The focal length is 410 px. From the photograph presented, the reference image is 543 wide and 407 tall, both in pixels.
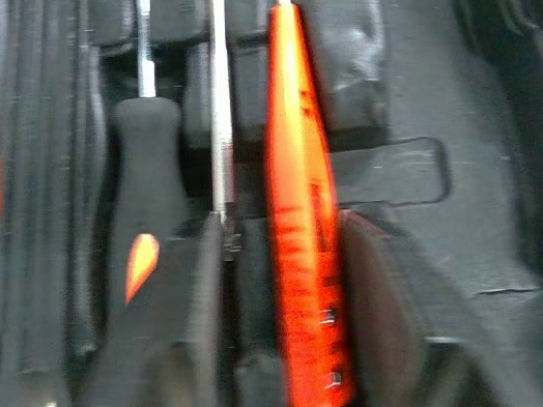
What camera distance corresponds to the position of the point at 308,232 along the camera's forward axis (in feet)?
0.321

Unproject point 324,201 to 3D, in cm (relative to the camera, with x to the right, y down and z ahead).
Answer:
(1.4, 0.0, 10.7)

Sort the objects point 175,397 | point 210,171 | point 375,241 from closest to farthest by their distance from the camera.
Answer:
point 175,397, point 375,241, point 210,171

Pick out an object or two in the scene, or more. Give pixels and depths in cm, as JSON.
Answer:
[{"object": "black-handled screwdriver", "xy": [147, 198], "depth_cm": 10.4}]

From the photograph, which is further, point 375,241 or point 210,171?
point 210,171

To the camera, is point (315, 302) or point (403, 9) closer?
point (315, 302)

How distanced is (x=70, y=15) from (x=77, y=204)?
57mm

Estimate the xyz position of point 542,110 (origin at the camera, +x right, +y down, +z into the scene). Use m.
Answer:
(0.070, -0.024, 0.109)

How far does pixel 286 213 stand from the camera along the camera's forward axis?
0.101 meters

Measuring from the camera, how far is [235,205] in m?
0.109

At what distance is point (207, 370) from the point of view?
6.9cm

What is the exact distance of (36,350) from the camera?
94 millimetres

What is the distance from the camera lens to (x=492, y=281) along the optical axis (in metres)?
0.108

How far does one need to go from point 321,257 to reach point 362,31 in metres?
0.060

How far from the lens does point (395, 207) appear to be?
0.367ft

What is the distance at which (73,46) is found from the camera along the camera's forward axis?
0.112 meters

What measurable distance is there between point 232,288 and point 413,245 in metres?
0.044
